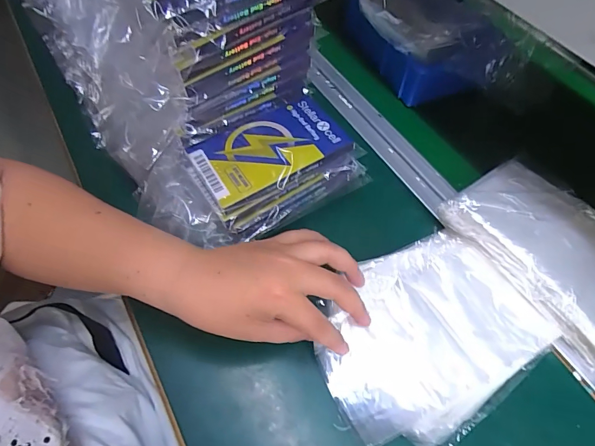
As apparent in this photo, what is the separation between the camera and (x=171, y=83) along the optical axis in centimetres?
29.7

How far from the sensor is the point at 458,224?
0.361m

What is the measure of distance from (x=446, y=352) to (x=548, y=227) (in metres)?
0.148

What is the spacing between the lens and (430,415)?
0.286 meters

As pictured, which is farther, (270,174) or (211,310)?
(270,174)

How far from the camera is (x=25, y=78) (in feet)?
1.987

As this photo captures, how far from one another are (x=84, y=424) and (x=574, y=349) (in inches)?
16.12

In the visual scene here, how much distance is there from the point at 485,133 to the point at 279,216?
0.347m

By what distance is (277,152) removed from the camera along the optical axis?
0.340 m

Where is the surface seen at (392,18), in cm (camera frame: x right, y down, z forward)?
(10.2, -21.9, 41.5)

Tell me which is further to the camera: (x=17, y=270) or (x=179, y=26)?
(x=17, y=270)

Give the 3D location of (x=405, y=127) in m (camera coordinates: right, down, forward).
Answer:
(0.138, -0.123, 0.497)

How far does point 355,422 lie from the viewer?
286 millimetres

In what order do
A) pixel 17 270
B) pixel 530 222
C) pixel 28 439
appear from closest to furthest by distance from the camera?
pixel 28 439 < pixel 17 270 < pixel 530 222

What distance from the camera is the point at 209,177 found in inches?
13.15

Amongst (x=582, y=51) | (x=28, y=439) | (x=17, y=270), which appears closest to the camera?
(x=28, y=439)

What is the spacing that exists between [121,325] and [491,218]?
39.5cm

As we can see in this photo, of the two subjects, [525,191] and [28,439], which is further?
[525,191]

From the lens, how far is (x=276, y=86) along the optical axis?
1.211 ft

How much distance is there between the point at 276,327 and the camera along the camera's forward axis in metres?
0.283

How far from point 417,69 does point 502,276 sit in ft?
0.806

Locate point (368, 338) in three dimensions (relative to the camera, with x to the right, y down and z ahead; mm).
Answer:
(58, 95, 318)

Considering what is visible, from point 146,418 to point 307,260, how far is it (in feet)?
0.749
